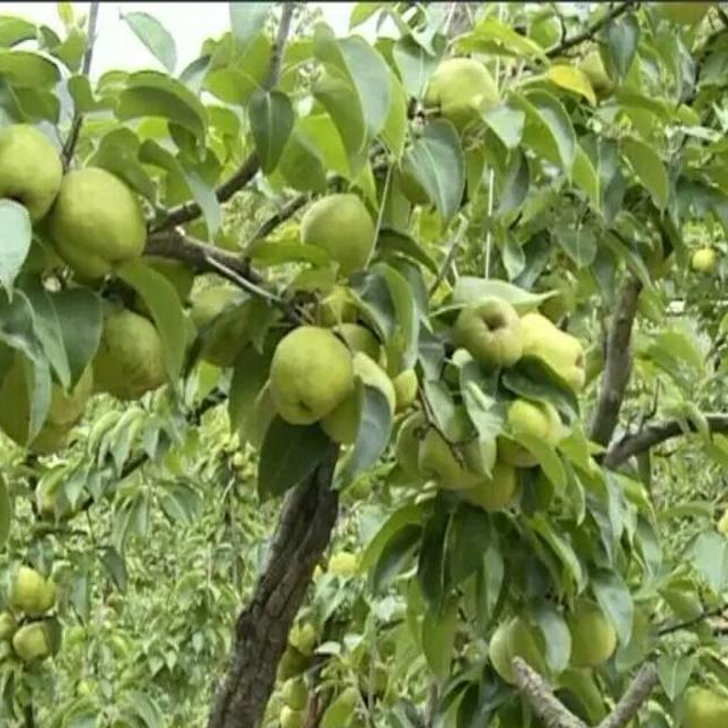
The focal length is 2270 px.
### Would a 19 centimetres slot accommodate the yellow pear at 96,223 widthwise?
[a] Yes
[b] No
a

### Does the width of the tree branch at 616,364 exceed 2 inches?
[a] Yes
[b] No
b

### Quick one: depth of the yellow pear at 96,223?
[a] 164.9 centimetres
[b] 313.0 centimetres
a

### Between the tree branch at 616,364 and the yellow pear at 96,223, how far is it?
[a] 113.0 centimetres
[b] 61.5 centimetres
a

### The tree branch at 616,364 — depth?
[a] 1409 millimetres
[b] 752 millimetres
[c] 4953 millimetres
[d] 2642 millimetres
d

